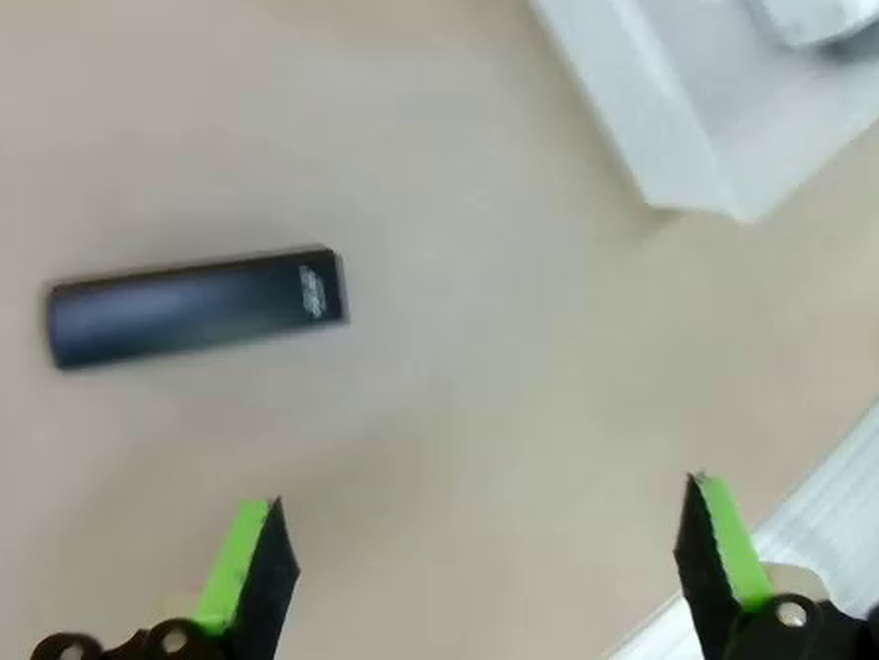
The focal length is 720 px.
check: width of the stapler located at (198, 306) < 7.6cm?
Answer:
Yes
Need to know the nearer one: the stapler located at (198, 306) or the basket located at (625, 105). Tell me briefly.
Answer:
It's the stapler.
